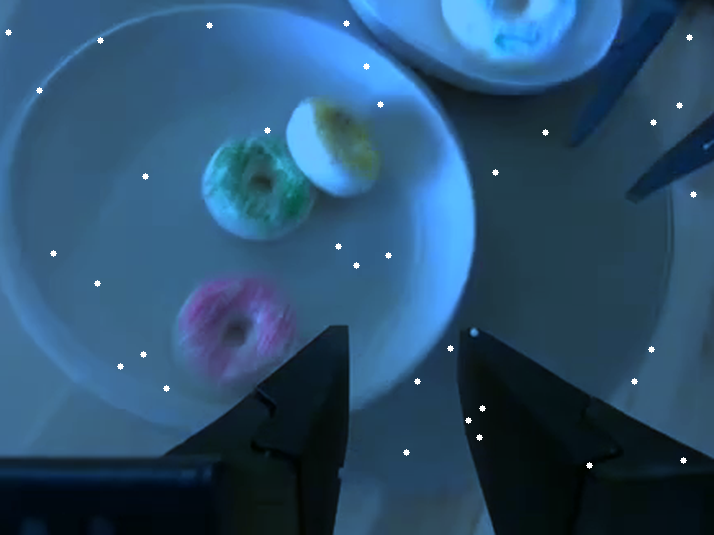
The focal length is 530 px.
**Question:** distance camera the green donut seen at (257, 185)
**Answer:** 9.4 inches.

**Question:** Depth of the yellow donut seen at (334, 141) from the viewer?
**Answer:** 9.4 inches.

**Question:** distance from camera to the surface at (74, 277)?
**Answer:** 8.3 inches.

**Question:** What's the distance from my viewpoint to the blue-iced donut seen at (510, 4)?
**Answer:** 11.9 inches.

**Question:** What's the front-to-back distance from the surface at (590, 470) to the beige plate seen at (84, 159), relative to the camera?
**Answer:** 6.8 inches.

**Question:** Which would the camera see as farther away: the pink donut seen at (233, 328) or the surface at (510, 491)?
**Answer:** The pink donut seen at (233, 328).

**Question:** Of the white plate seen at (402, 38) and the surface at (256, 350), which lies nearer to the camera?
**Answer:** The surface at (256, 350).

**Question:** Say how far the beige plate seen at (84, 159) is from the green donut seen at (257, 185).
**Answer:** 3.0 inches.

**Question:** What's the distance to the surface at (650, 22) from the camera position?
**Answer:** 7.2 inches.

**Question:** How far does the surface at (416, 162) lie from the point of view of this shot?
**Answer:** 10.6 inches.

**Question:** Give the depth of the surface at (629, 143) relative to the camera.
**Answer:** 13.4 inches.

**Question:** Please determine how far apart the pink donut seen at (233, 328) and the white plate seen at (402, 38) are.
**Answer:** 7.4 inches.

